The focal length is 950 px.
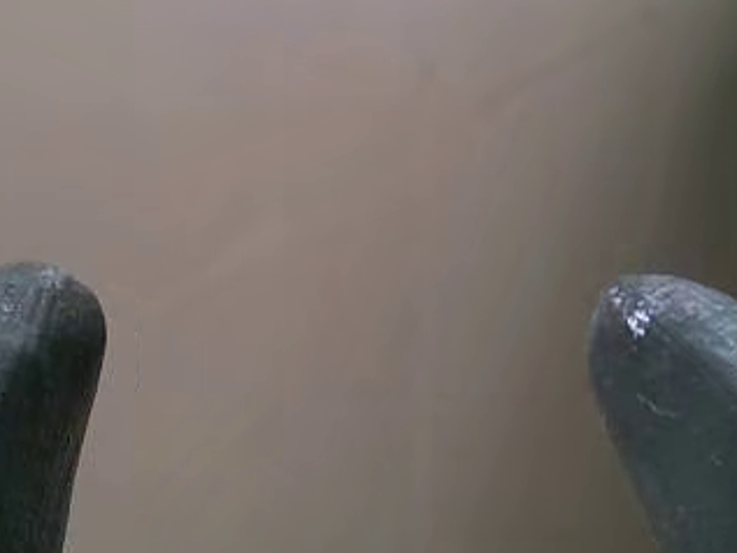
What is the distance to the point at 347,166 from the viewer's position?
298 mm

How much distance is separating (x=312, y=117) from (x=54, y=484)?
0.204 m

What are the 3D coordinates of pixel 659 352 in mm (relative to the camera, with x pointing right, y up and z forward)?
(27, -7, 91)

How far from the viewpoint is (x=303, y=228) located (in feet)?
0.960

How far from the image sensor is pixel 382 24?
285 mm

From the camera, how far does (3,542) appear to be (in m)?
0.069

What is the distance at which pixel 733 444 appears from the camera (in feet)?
0.256

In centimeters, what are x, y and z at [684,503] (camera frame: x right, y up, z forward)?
(2.8, -2.0, 8.7)

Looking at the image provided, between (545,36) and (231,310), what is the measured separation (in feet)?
0.577

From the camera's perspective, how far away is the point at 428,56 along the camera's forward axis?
31.1 centimetres

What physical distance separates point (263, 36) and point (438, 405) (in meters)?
0.214

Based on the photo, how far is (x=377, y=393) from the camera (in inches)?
14.52

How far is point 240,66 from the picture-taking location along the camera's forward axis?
0.244 metres

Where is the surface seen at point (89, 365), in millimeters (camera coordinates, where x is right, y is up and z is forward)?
(-28, -9, 93)

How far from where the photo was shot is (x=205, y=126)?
0.242 meters

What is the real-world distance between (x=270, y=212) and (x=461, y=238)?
0.118m
